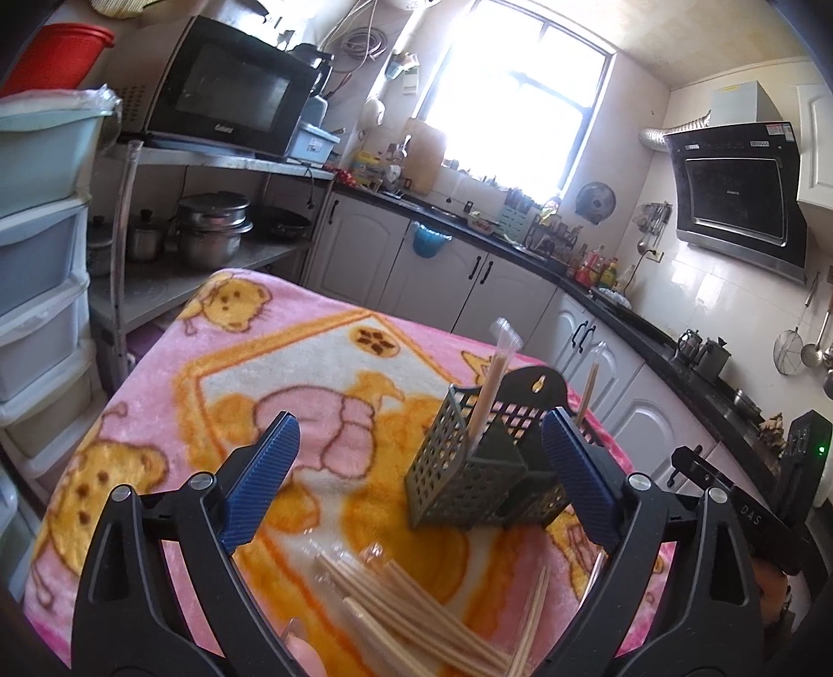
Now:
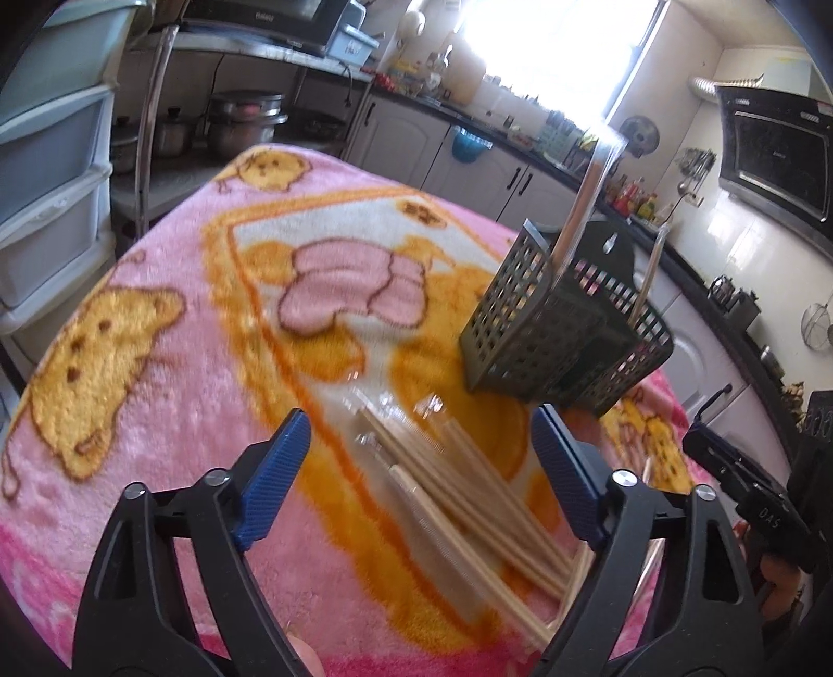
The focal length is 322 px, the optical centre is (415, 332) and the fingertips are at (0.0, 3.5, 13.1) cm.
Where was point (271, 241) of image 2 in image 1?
[234, 394]
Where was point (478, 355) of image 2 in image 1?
[418, 499]
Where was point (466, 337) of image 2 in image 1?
[410, 479]
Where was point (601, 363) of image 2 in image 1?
[534, 493]
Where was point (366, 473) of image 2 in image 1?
[325, 604]
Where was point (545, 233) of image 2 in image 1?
[470, 390]
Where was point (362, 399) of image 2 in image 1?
[317, 548]
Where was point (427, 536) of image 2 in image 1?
[374, 648]
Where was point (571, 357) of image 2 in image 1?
[502, 495]
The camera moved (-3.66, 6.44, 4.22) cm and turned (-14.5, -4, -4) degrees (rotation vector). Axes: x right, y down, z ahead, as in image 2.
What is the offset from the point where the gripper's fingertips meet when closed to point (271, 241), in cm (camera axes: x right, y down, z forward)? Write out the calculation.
In image 1: (234, 394)
Lens distortion: too large to triangulate
Depth ≈ 28.5 cm
Right of the camera ≈ -14.2 cm
Down from the camera ≈ -8.9 cm
From the fingertips = (right, down, depth) - fingertips = (-14.2, -8.9, 28.5) - (0.0, 3.5, 13.1) = (-14.2, -12.4, 15.4) cm
Would the fingertips close on that exact spot? no
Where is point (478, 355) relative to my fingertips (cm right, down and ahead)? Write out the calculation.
In image 1: (418, 499)
Lens distortion: too large to triangulate
Depth ≈ 25.2 cm
Right of the camera = (x - centre x) × depth / focal length = (478 - 415) × 25.2 / 322 = 4.9 cm
Down from the camera = (y - centre y) × depth / focal length = (355 - 332) × 25.2 / 322 = 1.8 cm
From the fingertips = (right, down, depth) - fingertips = (4.9, 1.8, 25.2) - (0.0, 3.5, 13.1) = (4.9, -1.7, 12.1) cm
Would the fingertips close on that exact spot? no
